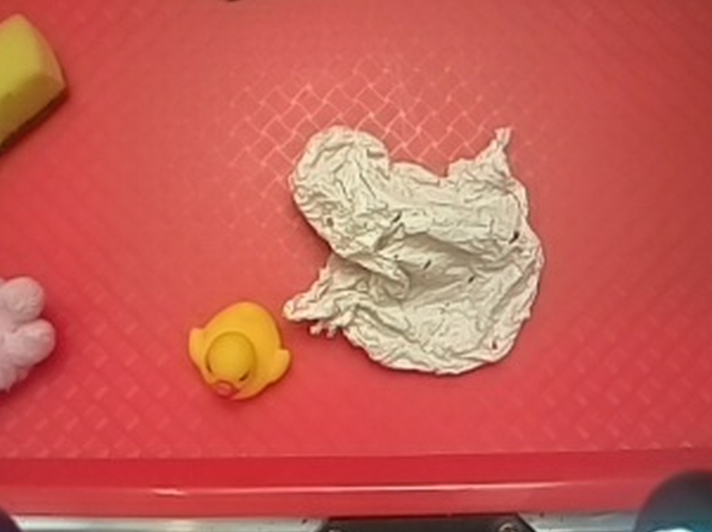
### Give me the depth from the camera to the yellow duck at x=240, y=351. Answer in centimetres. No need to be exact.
It's 27 cm away.

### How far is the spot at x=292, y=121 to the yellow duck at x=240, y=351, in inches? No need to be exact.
The distance is about 3 in.

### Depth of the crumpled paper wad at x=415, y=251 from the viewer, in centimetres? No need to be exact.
Somewhere near 27 cm.

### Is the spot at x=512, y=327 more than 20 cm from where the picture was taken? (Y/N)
Y

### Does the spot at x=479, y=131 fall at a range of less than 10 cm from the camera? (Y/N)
N

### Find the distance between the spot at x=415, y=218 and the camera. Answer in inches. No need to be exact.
10 in.

